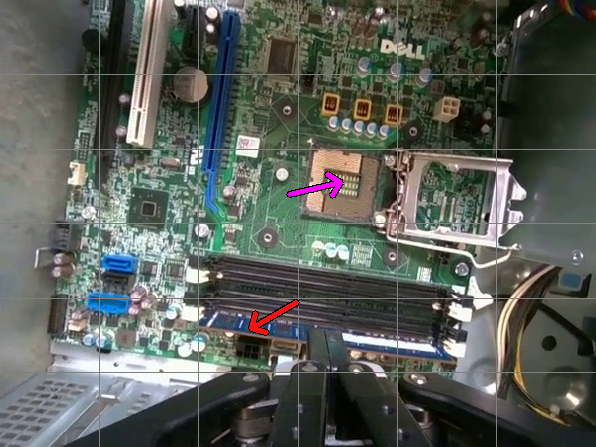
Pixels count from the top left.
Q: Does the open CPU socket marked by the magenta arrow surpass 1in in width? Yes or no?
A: Yes.
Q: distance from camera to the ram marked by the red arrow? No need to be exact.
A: 8in.
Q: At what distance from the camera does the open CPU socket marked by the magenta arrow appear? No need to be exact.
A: 8in.
